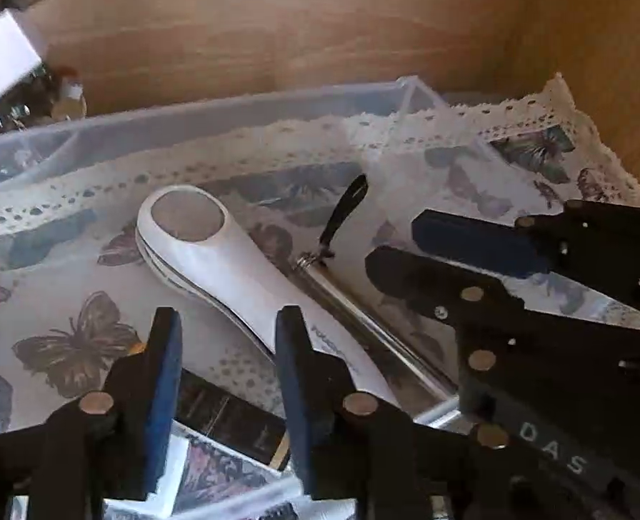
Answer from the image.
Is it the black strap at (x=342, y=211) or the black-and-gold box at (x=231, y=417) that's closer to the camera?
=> The black-and-gold box
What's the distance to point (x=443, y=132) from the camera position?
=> 22.6 cm
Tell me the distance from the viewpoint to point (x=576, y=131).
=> 34.4 cm
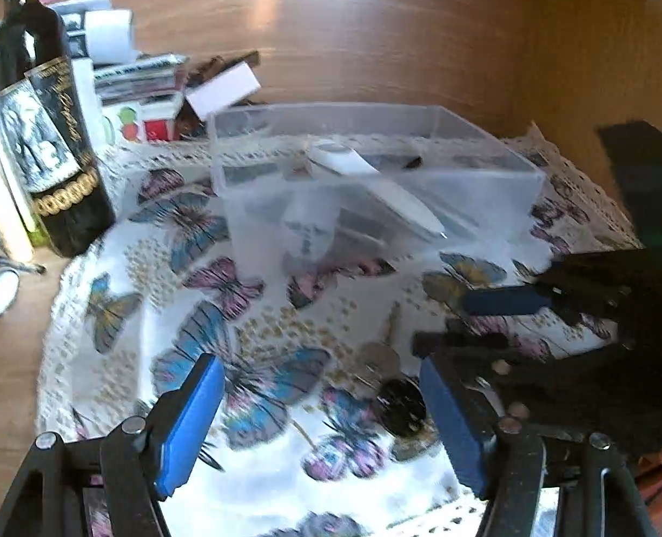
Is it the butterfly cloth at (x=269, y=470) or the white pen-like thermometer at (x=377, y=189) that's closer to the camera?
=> The butterfly cloth
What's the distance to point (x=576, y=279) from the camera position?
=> 14.9 cm
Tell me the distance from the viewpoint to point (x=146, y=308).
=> 18.7 cm
